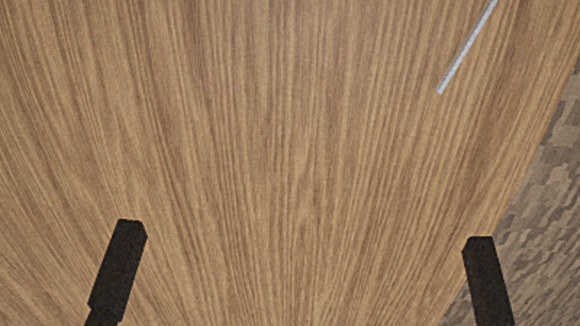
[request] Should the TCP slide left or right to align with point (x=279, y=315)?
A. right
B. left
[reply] B. left
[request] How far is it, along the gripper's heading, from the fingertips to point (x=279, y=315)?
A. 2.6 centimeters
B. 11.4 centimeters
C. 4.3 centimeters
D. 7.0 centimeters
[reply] B. 11.4 centimeters
